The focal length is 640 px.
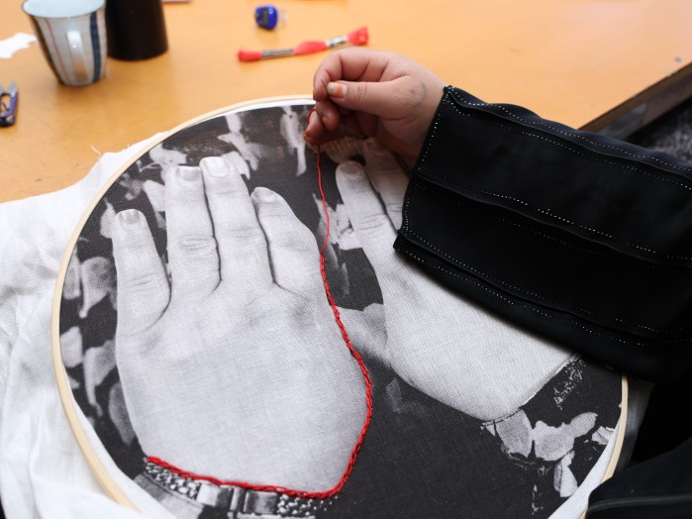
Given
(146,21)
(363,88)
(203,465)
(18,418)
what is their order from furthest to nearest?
1. (146,21)
2. (363,88)
3. (18,418)
4. (203,465)

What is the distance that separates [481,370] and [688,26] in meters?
0.92

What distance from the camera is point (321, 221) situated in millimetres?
682

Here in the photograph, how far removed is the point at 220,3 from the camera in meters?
1.17

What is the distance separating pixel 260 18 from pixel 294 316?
0.69m

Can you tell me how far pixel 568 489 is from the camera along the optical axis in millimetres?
528

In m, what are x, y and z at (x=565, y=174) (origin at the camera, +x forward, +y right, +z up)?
(0.64, 0.22, 0.09)

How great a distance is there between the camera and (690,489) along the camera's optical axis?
1.50ft

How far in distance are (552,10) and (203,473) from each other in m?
1.06

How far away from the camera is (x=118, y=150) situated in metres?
0.84

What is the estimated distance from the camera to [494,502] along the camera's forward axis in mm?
509

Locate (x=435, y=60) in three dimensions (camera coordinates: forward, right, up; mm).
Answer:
(1027, 144, 321)

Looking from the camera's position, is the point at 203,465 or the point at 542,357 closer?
the point at 203,465

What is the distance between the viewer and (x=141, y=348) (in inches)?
21.8

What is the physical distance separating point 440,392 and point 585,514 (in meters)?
0.15

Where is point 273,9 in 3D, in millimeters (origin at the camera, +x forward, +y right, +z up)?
(1076, -122, 422)

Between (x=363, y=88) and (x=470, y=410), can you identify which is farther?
(x=363, y=88)

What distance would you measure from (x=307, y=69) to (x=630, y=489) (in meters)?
0.76

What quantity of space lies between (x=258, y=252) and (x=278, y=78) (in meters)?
0.45

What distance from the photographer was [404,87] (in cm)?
72

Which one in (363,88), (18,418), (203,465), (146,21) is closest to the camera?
(203,465)

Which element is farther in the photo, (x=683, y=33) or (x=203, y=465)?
(x=683, y=33)

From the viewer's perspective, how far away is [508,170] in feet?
2.18
